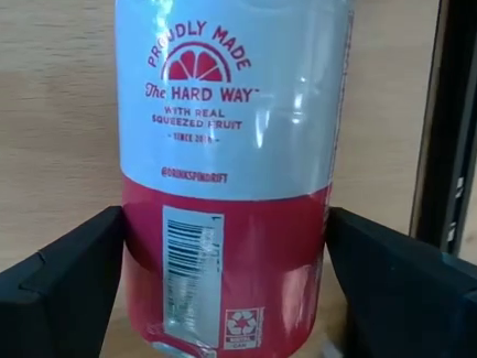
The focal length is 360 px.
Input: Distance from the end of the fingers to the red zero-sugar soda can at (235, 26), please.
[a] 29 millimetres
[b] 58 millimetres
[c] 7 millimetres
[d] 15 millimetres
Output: [b]
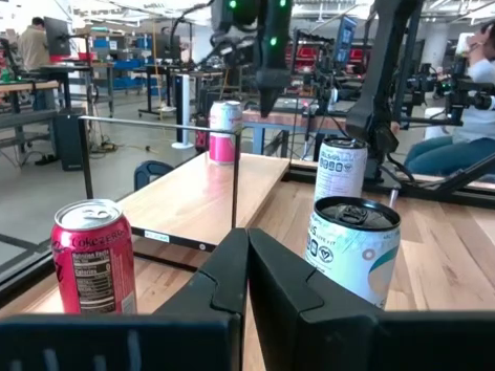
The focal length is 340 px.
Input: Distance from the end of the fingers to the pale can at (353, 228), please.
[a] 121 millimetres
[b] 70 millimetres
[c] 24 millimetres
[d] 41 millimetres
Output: [a]
